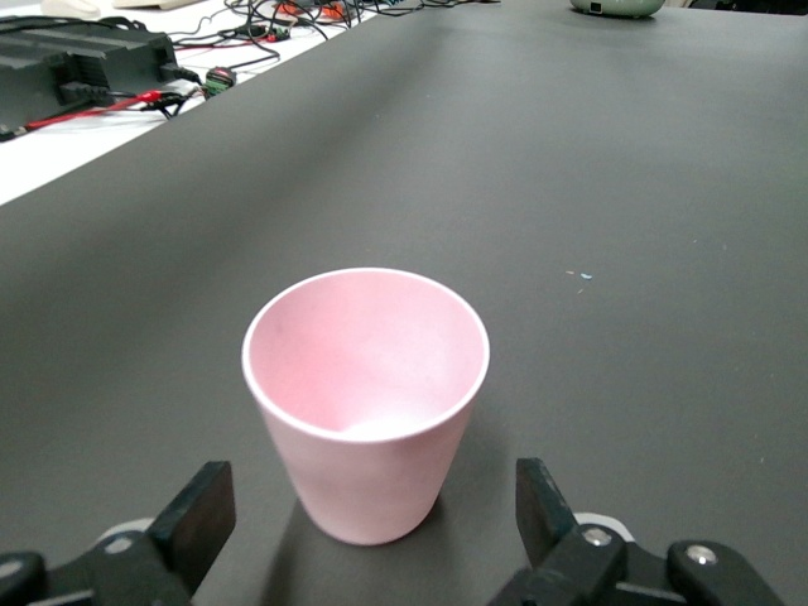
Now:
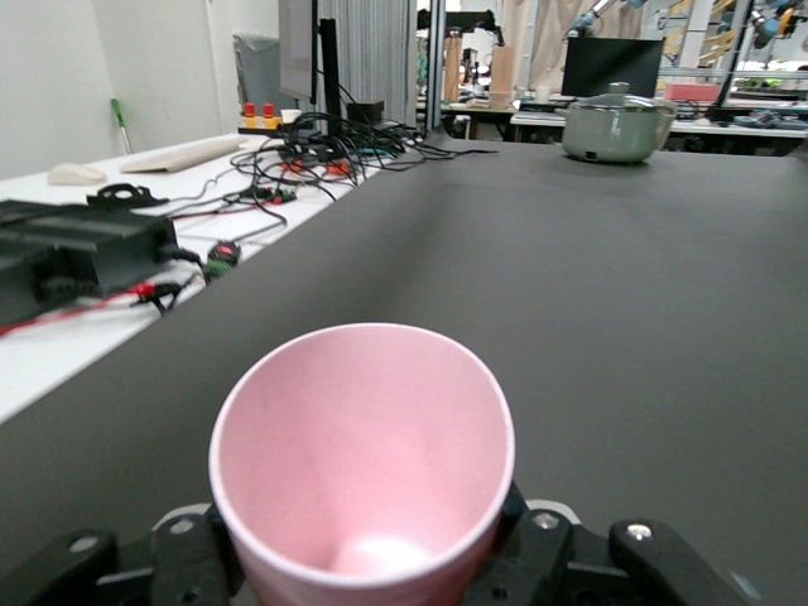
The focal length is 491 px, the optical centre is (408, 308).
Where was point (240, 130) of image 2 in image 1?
out of view
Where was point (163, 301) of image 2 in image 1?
[169, 109]
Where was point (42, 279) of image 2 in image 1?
[61, 83]
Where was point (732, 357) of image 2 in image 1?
[650, 163]
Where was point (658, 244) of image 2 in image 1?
[628, 85]
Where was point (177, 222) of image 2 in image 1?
[175, 51]
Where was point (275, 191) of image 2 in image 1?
[269, 29]
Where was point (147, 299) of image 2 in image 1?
[154, 107]
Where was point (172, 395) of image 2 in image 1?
[182, 168]
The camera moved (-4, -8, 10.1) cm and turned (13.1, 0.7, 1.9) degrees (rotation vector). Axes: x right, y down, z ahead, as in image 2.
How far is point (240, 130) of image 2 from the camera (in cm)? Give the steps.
Same point in image 1: out of view, so can't triangulate
Depth by eye ≈ 176.4 cm
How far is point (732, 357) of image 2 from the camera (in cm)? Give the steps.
Same point in image 1: (650, 163)
Lens distortion: small
With the camera's turn undone = (650, 163) rotated by (-13.1, -0.7, -1.9) degrees = (630, 272)
Parallax in x = 630 - 732 = -102 px
Pixels from centre = 630 - 408 = 222 px
Depth = (focal length · move right - pixels from centre · move ahead) / parallax = (491 · (-4) - 222 · 10.1) / (-102) = (-1964 - 2242.2) / (-102) = -4206.2 / (-102) = 41.2 cm
